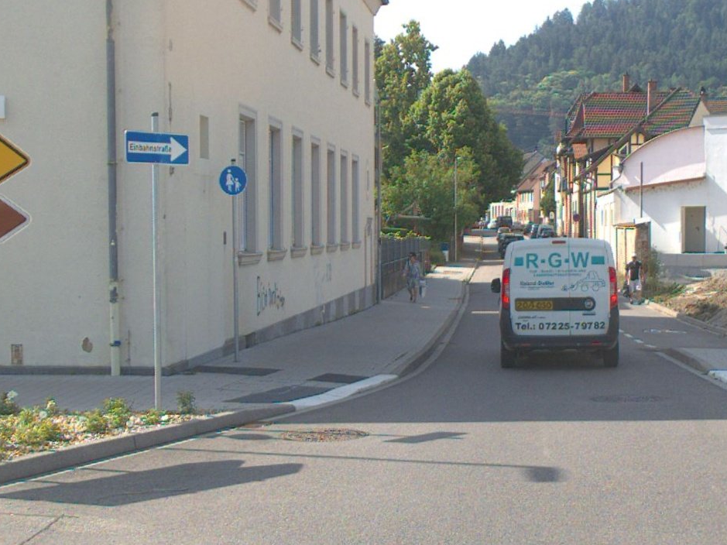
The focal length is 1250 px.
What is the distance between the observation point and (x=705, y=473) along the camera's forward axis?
28.3ft

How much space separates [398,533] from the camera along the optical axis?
7.05m

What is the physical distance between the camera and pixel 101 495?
27.1 feet

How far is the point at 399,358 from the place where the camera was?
18843 millimetres

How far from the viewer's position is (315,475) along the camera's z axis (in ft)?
29.1

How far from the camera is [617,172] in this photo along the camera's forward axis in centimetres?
7238

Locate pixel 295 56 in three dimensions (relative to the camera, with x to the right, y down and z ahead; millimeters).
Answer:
(-1367, -4139, 25209)

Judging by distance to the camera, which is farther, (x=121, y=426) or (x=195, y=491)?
(x=121, y=426)

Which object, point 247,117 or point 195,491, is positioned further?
point 247,117

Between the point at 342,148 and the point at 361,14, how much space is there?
5.65m

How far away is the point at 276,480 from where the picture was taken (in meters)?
8.82

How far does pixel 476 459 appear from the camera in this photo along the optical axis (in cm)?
944

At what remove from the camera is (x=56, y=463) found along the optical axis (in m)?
9.59

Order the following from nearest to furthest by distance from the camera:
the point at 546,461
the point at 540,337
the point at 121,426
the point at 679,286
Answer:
the point at 546,461 < the point at 121,426 < the point at 540,337 < the point at 679,286

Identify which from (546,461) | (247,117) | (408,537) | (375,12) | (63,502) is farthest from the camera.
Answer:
(375,12)

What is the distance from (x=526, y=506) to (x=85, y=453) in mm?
3990

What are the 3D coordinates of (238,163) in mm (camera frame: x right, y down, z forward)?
(-1794, -1490, 18022)

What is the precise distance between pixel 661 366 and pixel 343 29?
17.7m

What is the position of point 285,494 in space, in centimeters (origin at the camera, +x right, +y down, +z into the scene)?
(-51, 139, 828)

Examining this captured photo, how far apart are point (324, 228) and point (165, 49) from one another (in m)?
13.2

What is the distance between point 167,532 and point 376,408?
19.9 ft

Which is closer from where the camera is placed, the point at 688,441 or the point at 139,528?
the point at 139,528

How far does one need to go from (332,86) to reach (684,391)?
57.9 ft
